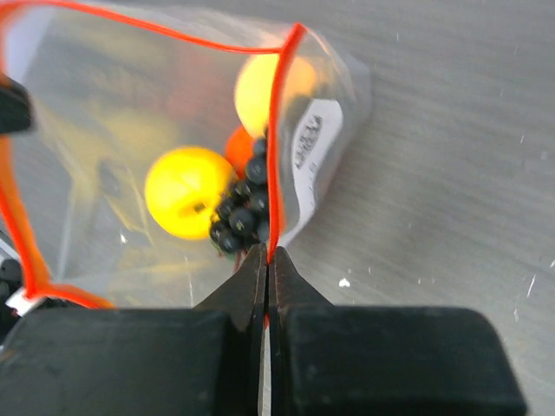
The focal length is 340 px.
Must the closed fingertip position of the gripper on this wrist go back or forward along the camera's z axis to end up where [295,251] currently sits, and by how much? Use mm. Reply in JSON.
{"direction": "forward", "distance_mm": 200}

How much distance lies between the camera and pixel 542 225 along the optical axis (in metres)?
0.280

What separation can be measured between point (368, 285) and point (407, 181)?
0.344ft

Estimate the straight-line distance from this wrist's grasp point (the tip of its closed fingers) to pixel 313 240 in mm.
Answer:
200

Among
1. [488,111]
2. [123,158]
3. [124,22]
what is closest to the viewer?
[488,111]

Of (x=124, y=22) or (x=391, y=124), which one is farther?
(x=124, y=22)

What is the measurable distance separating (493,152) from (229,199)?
0.238 meters

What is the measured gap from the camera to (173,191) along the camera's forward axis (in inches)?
10.80

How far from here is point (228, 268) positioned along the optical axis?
1.225ft

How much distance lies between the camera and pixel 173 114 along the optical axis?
1.398 feet

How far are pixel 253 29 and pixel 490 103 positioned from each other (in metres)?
0.267

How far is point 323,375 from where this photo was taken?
0.031m

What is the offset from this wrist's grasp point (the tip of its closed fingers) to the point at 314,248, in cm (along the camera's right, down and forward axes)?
(4.4, 1.9, 19.4)

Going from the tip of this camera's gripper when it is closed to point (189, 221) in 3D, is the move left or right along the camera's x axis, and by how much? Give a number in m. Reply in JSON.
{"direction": "left", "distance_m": 0.067}

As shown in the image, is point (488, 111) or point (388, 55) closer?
point (488, 111)

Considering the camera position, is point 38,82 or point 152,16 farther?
point 38,82

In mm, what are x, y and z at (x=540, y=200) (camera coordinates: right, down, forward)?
(225, -9, 282)

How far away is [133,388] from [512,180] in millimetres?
344

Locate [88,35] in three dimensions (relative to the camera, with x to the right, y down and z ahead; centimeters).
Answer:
(-27.5, -26.2, 50.1)

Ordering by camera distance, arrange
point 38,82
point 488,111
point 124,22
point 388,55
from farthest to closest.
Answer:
point 38,82 → point 124,22 → point 388,55 → point 488,111

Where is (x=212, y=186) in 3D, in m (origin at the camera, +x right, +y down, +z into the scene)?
(-0.049, -0.020, 0.275)

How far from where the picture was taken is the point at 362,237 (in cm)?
32.8

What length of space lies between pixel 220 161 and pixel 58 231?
319mm

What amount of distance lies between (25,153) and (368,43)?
0.513 meters

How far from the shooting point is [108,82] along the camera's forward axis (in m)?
0.473

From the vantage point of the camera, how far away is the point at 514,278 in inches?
11.08

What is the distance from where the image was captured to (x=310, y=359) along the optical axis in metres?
0.033
